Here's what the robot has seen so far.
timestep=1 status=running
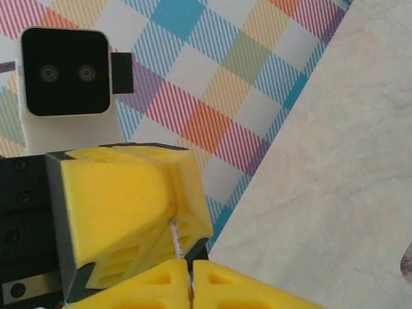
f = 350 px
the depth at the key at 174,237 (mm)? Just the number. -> 108
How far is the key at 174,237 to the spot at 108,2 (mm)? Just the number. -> 685
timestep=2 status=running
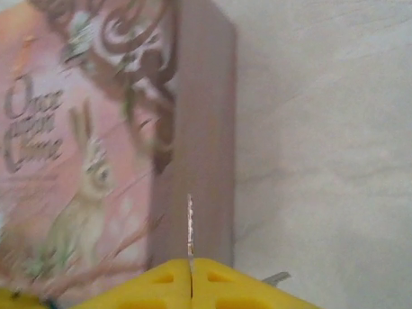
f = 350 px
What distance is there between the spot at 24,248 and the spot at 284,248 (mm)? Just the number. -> 142
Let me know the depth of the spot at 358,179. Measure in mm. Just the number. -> 189
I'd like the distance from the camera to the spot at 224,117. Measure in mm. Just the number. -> 215
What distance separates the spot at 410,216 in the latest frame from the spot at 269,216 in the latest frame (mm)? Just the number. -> 70
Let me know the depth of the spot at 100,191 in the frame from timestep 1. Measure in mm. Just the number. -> 106
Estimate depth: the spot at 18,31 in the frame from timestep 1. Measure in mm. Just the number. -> 646
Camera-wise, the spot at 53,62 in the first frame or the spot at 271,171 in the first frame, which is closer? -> spot at 53,62 in the first frame
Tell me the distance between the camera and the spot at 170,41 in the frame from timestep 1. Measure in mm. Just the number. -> 725
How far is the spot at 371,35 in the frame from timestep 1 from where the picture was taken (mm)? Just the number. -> 620
